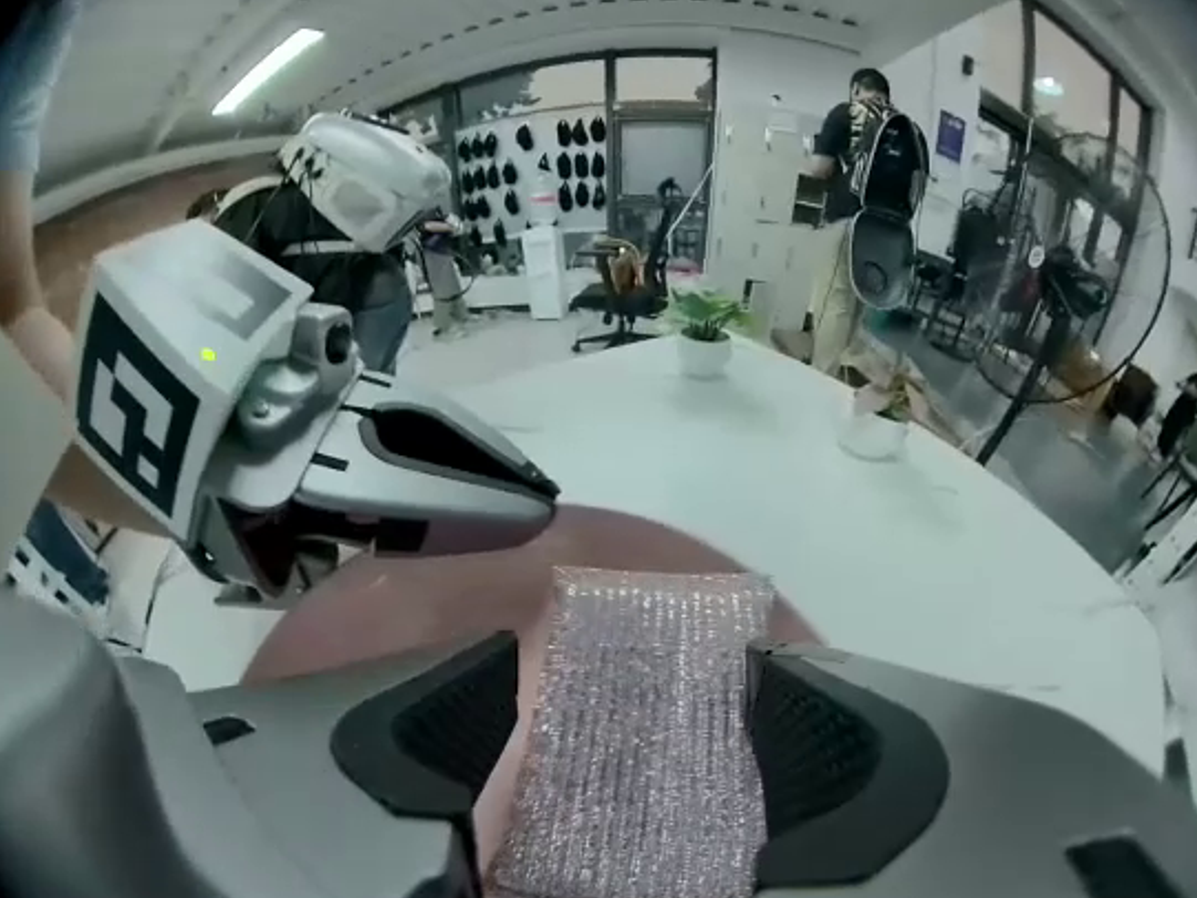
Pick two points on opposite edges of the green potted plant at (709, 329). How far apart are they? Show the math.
Physical span ≈ 8.9 cm
Edges: (709, 290), (709, 377)
Apparent span = 377 − 290 = 87 px
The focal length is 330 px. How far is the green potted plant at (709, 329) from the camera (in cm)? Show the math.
Depth = focal length × physical span ÷ apparent span = 330 × 8.9 ÷ 87 = 33.8 cm
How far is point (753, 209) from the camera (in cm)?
208.5
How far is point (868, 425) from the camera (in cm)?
22.7
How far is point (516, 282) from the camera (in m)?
2.906
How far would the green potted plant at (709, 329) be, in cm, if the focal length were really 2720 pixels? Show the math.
Depth = focal length × physical span ÷ apparent span = 2720 × 8.9 ÷ 87 = 278.3 cm
